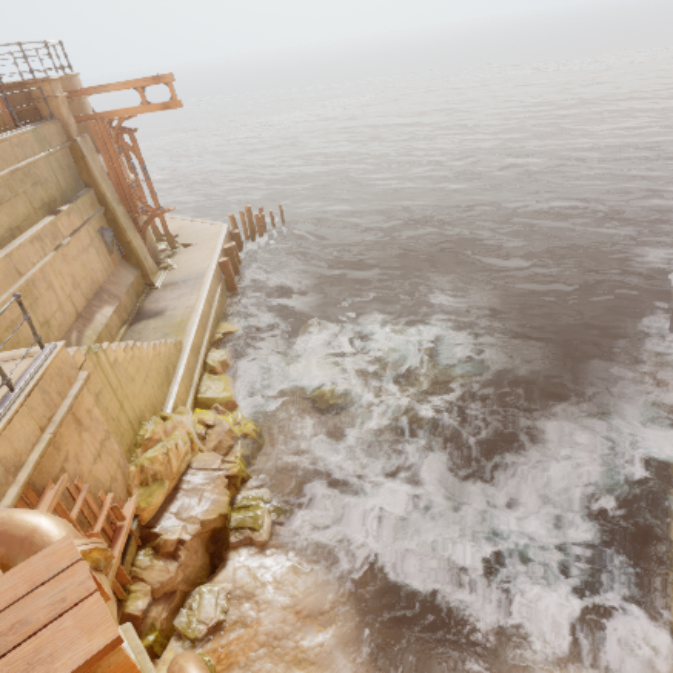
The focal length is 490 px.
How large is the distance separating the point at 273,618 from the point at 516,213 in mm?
24225

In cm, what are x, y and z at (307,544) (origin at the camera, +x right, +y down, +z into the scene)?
(-57, 431, 1012)

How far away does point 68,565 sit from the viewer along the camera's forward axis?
1.92m

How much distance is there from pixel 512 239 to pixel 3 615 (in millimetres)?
24676

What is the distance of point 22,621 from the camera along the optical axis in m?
1.75

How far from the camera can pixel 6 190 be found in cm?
1282

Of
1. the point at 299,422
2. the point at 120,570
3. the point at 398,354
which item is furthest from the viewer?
the point at 398,354

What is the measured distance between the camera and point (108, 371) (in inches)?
387

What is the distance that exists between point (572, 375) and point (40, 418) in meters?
13.2

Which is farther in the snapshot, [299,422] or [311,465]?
[299,422]

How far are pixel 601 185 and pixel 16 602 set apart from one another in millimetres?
33000

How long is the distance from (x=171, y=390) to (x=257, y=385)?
3649mm

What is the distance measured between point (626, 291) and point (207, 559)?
55.1 ft

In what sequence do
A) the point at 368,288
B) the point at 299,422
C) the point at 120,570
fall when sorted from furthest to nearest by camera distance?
the point at 368,288
the point at 299,422
the point at 120,570

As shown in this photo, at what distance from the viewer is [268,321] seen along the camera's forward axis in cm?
2052

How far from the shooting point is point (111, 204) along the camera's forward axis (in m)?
17.5

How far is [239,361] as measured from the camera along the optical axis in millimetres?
17873

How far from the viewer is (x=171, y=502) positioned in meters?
10.0

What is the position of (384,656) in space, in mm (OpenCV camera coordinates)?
(824, 5406, 8103)

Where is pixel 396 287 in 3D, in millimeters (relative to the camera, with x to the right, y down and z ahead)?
(2668, -2107, 21284)

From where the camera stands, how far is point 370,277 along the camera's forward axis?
2252 cm

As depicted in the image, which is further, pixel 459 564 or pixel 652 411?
pixel 652 411

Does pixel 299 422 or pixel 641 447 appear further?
pixel 299 422
